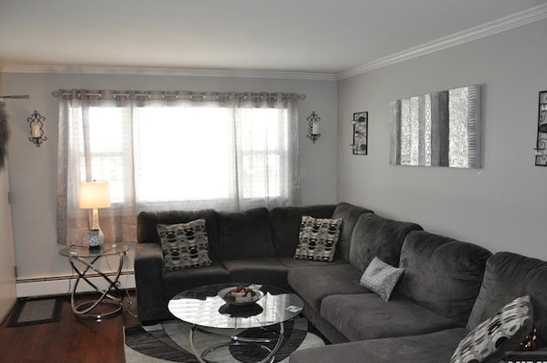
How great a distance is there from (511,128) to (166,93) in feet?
11.4

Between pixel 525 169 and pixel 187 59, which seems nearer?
pixel 525 169

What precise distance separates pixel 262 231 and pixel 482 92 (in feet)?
8.44

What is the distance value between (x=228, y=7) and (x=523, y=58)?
1.95 m

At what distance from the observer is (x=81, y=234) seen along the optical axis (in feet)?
16.5

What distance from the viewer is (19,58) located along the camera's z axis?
439 centimetres

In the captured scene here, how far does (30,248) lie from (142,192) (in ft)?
4.26

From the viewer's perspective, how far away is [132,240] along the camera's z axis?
518cm

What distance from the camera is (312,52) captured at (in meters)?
4.32

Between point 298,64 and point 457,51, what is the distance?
5.70 feet

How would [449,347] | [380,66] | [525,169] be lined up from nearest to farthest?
[449,347]
[525,169]
[380,66]

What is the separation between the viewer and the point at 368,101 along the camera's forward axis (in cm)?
512

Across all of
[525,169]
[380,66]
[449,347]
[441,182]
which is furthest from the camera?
[380,66]

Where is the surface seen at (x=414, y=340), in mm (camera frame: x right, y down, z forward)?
(821, 925, 2734)

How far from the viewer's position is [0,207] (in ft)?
14.7

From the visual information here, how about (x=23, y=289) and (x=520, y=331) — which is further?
(x=23, y=289)

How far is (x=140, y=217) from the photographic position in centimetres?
483

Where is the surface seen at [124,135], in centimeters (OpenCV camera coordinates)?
(-160, -49, 508)

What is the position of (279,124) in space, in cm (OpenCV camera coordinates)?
(7, -67, 558)

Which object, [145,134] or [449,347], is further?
[145,134]

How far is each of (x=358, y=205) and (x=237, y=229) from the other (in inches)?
56.6

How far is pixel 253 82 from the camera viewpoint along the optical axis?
554 centimetres

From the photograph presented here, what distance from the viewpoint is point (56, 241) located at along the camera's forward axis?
5075mm
